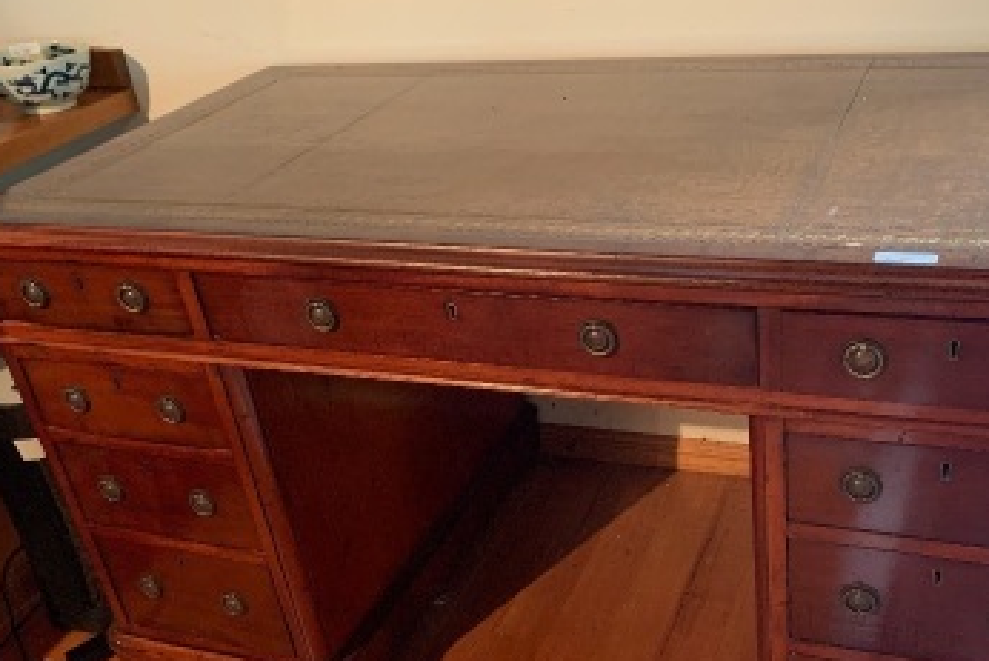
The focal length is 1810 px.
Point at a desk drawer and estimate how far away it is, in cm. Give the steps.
Pixel: (487, 327)
Endpoints: (201, 299), (756, 350)
Span in pixels = √((756 - 201)² + (350 - 299)²) = 557 px
Actual span ≈ 65.8 cm
Distance = focal length × actual span / span in pixels = 1810 × 65.8 / 557 = 213.8 cm
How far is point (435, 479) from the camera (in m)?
2.836
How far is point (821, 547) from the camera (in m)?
2.165
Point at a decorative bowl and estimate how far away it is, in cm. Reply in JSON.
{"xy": [38, 72], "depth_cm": 281.4}
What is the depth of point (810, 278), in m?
1.971
